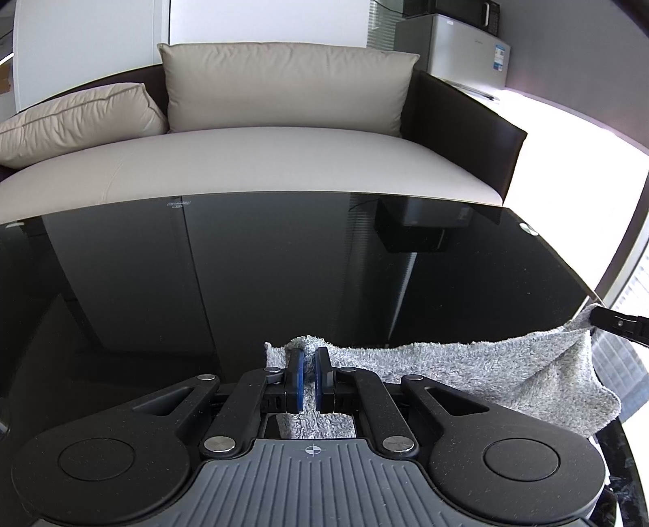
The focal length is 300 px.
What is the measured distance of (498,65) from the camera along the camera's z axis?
3.246 feet

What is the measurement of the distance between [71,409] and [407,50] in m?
1.762

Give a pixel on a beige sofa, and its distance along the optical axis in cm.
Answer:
(243, 161), 63.8 cm

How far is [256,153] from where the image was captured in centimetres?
69.4

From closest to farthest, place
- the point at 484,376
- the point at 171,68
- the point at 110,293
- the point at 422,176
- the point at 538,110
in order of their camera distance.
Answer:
the point at 484,376, the point at 110,293, the point at 422,176, the point at 171,68, the point at 538,110

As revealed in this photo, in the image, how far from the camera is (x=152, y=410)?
0.075m

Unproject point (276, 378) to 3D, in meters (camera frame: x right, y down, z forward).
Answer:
(-0.013, 0.034, 0.105)

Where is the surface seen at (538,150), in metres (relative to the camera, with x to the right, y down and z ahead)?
(1.067, -0.631, 1.039)

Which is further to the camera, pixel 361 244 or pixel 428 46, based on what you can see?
pixel 428 46

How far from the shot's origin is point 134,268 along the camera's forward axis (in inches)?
11.39

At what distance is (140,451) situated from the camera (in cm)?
5.2

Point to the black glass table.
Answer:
[243, 276]

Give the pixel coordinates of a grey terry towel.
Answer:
(486, 372)

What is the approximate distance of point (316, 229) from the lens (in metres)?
0.361

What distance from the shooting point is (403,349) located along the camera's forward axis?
22.2cm

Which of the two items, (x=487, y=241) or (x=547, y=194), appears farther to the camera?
(x=547, y=194)

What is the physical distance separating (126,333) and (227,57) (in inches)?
41.01

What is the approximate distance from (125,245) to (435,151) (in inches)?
42.10

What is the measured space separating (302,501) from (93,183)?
0.757m

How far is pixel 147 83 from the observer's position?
89.3 centimetres
